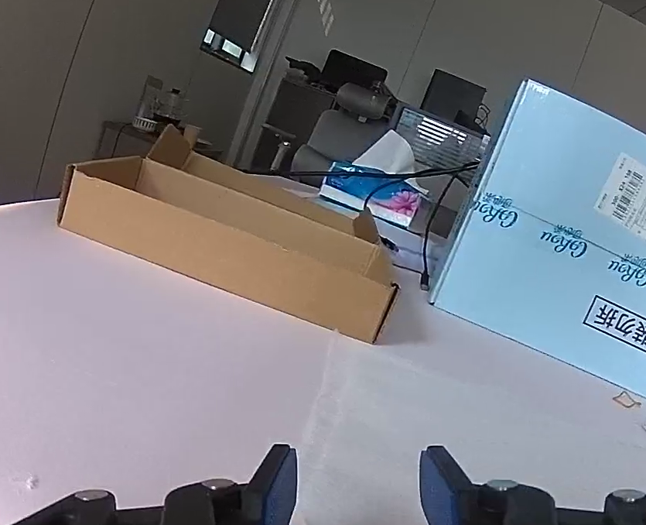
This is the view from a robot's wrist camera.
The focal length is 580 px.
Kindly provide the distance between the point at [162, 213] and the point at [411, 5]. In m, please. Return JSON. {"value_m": 4.24}
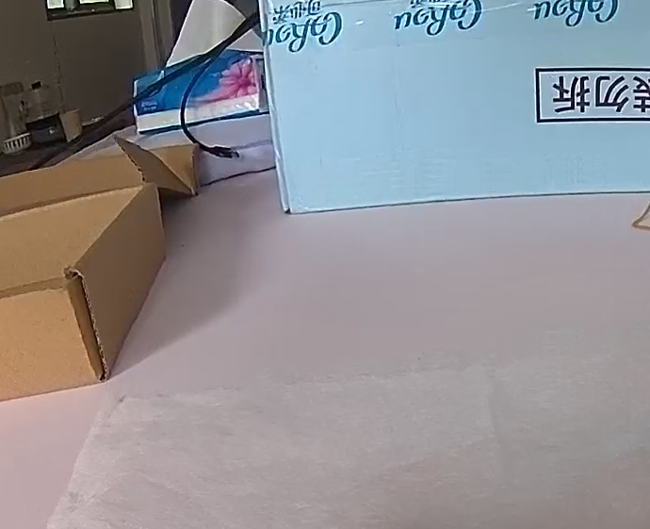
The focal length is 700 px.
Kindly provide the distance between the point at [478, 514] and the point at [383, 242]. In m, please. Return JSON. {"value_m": 0.24}
